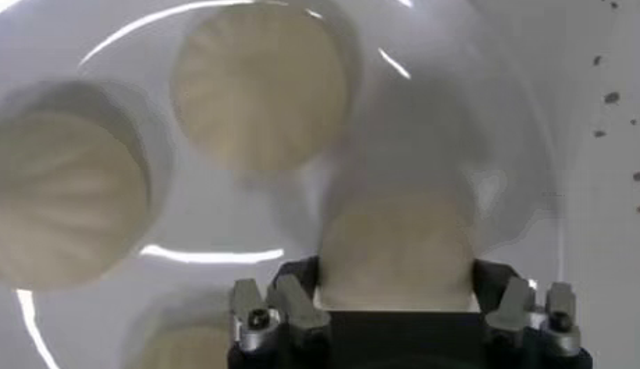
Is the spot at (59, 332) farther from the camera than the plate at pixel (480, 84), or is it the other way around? spot at (59, 332)
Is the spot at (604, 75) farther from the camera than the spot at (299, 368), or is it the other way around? spot at (604, 75)
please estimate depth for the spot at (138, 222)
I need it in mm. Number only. 234
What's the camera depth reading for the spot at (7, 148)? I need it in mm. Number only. 211
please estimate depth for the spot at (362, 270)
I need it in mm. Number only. 223
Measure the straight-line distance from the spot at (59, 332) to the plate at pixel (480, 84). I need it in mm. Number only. 250
